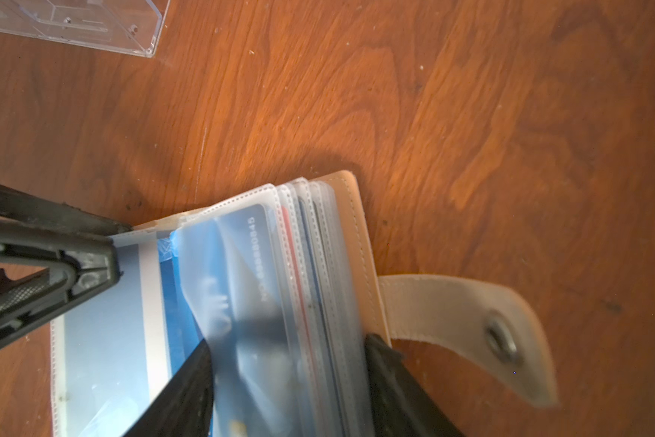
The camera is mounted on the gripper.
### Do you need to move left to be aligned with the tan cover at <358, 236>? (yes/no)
no

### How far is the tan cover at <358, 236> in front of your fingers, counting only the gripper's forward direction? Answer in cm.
1.8 cm

